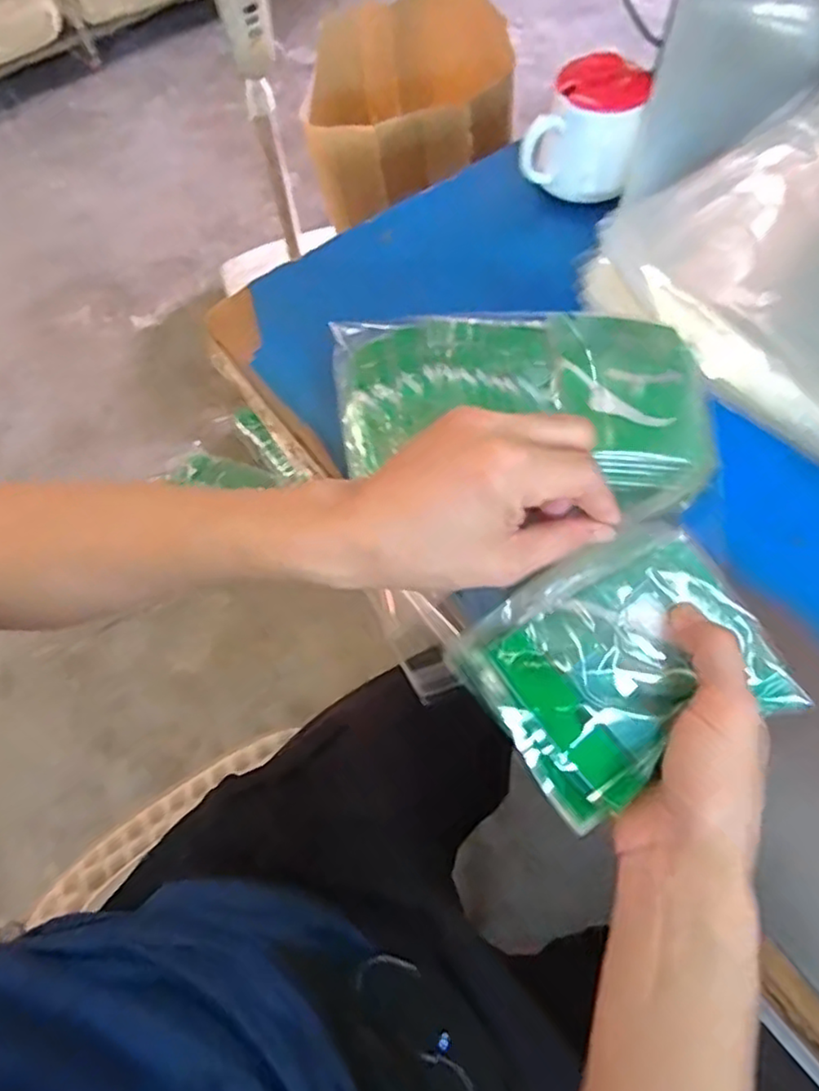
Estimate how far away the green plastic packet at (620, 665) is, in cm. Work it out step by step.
Edges: (514, 747), (737, 598)
Physical span ~ 13.5 cm
Apparent span = sqrt((737 - 514)**2 + (747 - 598)**2) = 268 px
Focal length ~ 650 px
Depth = focal length * physical span / apparent span = 650 * 13.5 / 268 = 32.7 cm
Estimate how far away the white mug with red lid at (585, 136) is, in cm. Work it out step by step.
Edges: (606, 50), (561, 201)
Physical span ~ 14.1 cm
Apparent span = sqrt((606 - 561)**2 + (201 - 50)**2) = 158 px
Depth = focal length * physical span / apparent span = 650 * 14.1 / 158 = 58.0 cm
